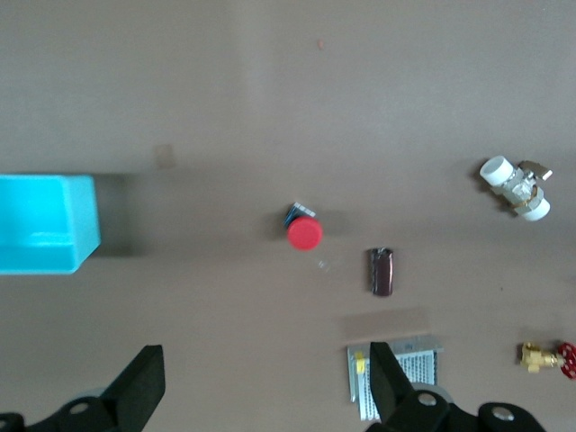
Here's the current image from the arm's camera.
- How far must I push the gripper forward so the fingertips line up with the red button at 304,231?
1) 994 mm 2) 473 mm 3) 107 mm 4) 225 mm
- 4
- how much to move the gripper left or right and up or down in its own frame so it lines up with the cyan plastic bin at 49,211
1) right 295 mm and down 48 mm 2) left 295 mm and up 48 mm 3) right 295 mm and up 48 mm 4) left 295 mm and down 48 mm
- 2
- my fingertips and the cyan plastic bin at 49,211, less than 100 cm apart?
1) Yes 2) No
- 1
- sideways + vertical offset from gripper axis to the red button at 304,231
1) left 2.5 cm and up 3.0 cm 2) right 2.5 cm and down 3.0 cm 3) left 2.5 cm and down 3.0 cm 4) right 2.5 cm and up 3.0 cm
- 4
